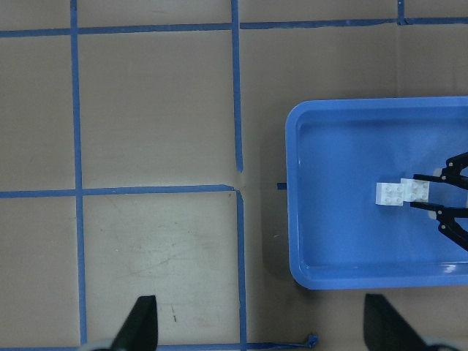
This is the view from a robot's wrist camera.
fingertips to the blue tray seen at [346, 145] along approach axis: 35.4 centimeters
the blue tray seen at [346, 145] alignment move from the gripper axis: right by 15.0 centimeters and up by 6.4 centimeters
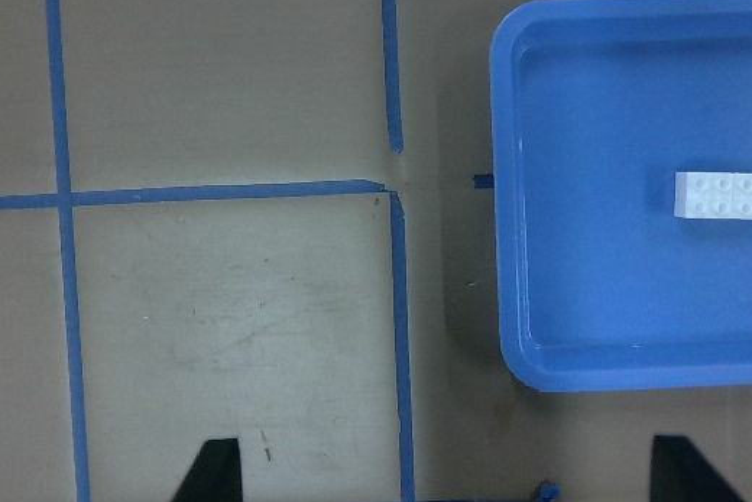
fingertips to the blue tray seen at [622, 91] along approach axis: 33.3 centimeters
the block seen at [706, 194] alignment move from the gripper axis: right by 19.8 centimeters and up by 2.9 centimeters
